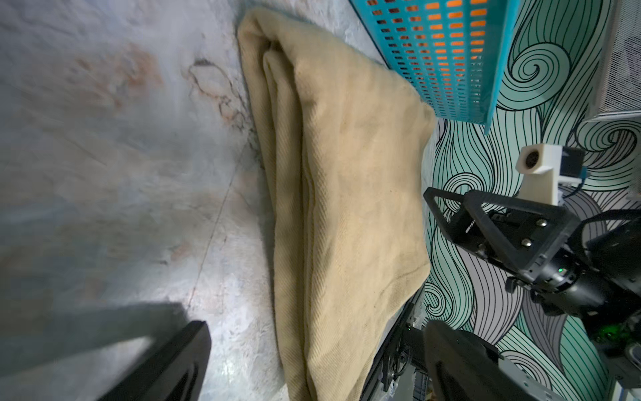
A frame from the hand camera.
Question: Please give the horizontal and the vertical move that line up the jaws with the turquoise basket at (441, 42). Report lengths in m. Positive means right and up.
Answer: [+0.101, +0.114]

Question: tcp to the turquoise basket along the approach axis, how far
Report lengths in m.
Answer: 0.156

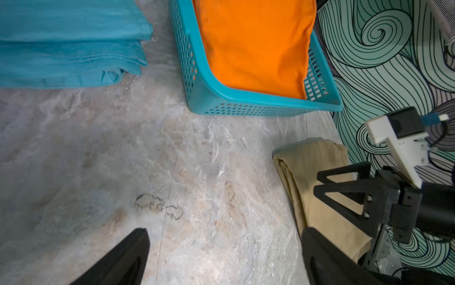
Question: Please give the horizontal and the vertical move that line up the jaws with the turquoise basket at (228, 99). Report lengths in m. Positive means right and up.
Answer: [+0.003, +0.053]

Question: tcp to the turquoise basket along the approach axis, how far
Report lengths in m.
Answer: 0.096

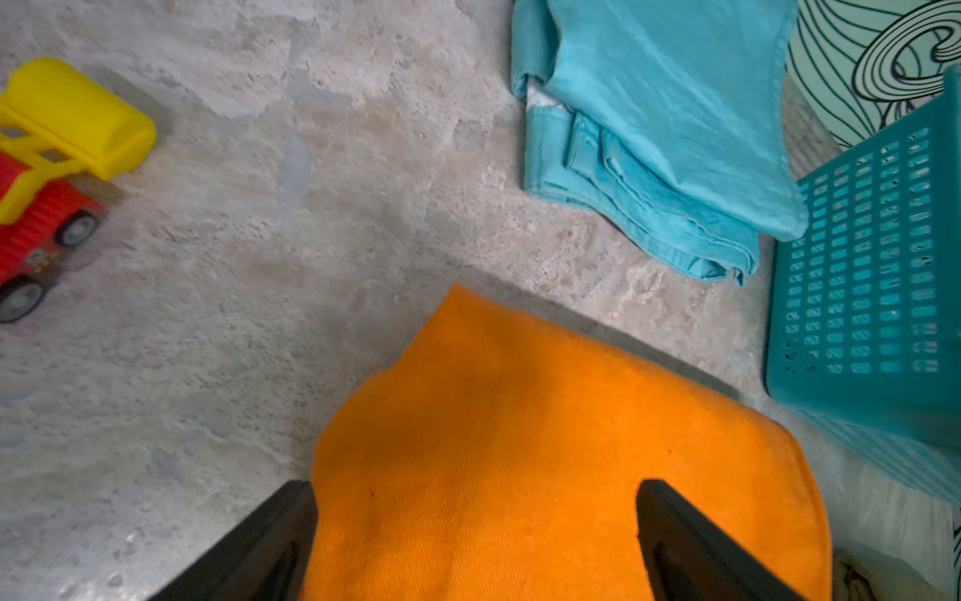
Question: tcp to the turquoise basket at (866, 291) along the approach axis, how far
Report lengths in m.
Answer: 0.142

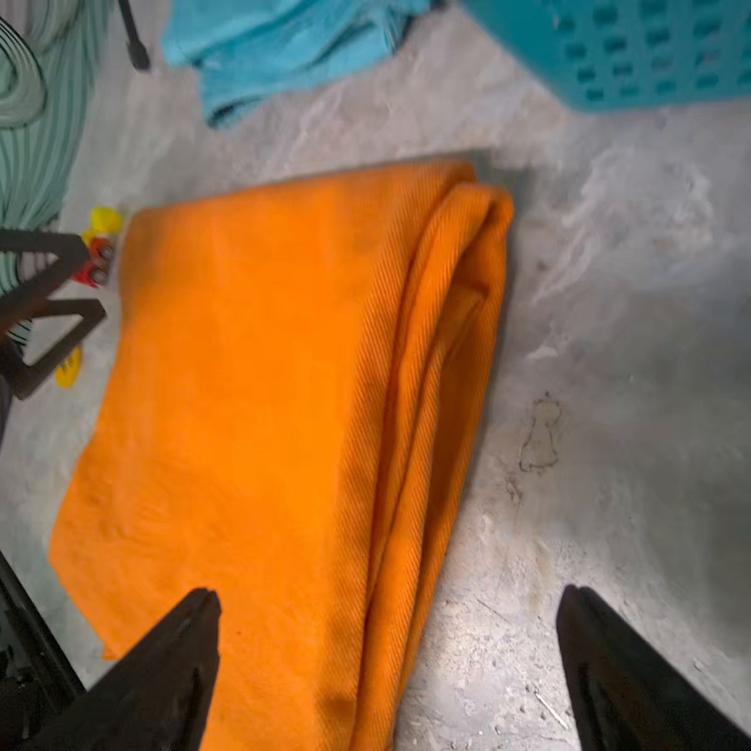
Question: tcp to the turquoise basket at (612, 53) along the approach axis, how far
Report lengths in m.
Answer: 0.091

